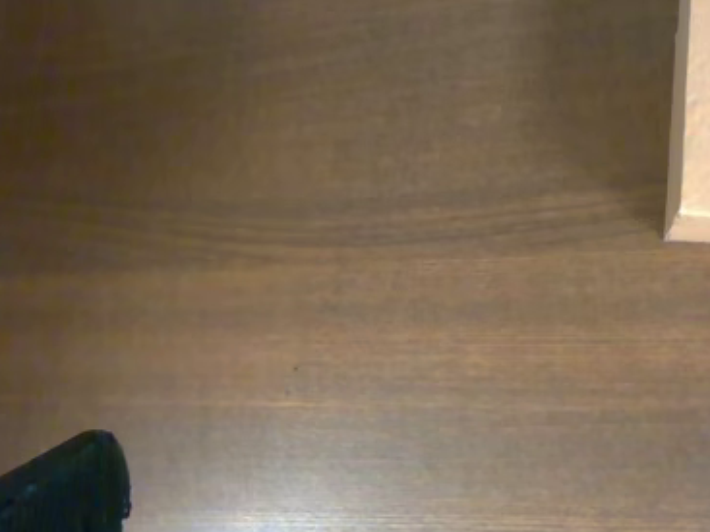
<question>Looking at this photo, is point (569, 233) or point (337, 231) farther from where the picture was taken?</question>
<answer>Point (337, 231)</answer>
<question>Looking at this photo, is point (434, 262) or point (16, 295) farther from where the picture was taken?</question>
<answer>Point (16, 295)</answer>
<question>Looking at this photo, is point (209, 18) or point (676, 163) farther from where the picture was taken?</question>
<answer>Point (209, 18)</answer>
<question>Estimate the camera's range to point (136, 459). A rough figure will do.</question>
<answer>49 cm</answer>
